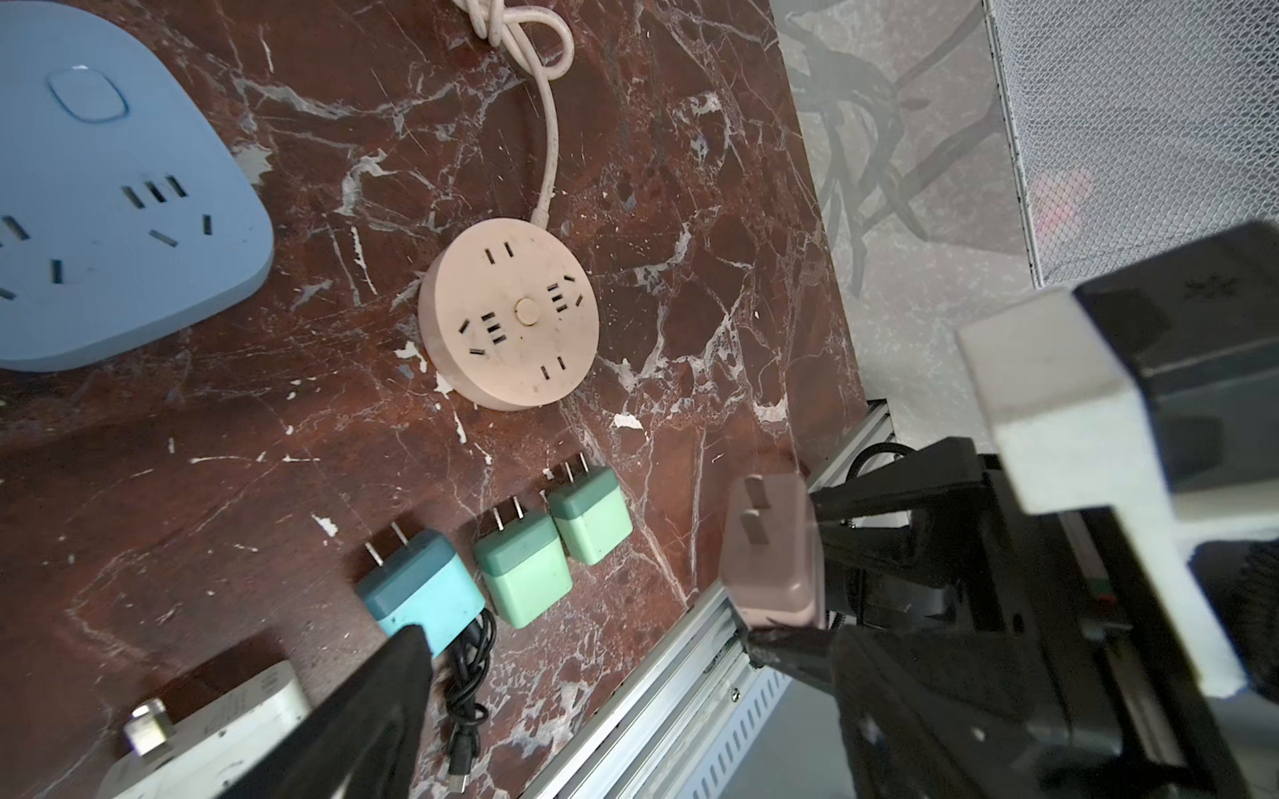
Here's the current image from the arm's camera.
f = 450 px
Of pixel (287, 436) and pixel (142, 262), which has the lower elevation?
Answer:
pixel (287, 436)
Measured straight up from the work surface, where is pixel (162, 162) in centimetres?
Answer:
about 3.1 cm
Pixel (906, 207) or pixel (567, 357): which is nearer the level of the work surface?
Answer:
pixel (567, 357)
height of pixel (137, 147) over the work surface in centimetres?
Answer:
about 3.1 cm
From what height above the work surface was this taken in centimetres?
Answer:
about 25.9 cm
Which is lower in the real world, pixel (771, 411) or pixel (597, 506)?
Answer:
pixel (771, 411)
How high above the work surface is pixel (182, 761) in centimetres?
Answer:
about 3.2 cm
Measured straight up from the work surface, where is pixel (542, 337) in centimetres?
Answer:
about 2.8 cm
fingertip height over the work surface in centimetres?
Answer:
about 18.3 cm
